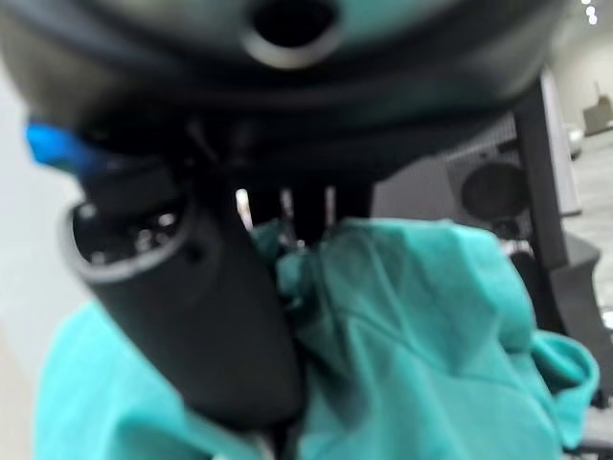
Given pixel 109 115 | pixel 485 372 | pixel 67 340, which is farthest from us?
pixel 67 340

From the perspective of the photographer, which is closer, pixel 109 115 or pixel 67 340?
pixel 109 115

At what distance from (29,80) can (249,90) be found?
0.118 feet

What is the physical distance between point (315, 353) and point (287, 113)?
0.06m

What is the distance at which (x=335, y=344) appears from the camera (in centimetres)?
7.0

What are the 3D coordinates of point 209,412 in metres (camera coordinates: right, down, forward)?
(-0.022, 0.039, 0.066)

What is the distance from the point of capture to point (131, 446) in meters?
0.07

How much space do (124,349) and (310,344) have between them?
0.175ft

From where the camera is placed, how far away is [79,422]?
0.251 feet

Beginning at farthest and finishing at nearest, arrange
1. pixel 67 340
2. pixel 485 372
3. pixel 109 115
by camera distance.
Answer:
1. pixel 67 340
2. pixel 485 372
3. pixel 109 115

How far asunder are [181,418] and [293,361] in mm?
28

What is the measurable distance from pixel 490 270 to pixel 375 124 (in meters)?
0.05

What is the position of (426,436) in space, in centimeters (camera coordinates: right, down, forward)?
(2.6, 4.3, 6.3)

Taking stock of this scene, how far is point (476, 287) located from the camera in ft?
0.24

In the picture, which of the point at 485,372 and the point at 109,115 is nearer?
the point at 109,115

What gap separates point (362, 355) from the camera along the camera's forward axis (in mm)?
68

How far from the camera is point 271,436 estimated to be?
7.2 cm

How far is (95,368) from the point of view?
0.275 ft

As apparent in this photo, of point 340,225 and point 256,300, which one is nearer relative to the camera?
point 256,300

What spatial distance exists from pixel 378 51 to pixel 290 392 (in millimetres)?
72

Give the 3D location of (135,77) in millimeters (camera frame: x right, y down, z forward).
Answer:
(-26, -25, 44)

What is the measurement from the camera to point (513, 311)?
0.251 feet

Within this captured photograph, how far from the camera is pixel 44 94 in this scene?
0.05 meters
